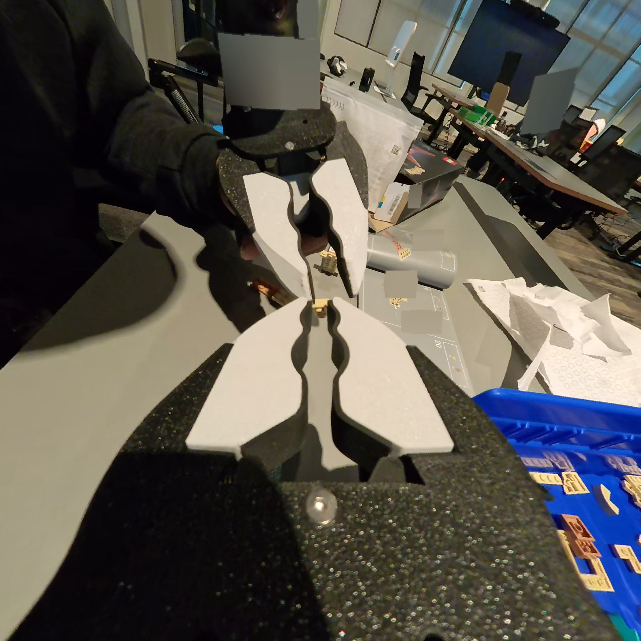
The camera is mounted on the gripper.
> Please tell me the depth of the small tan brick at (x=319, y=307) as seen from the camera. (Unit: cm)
Approximately 14.7 cm.
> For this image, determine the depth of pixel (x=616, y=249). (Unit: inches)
Approximately 145.0 in.
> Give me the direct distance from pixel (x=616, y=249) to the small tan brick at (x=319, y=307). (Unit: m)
Approximately 5.462 m.
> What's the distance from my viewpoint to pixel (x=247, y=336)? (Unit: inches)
Approximately 3.9 in.
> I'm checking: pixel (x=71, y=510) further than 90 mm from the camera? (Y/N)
Y.
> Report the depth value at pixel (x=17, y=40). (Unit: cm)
Approximately 17.9 cm.
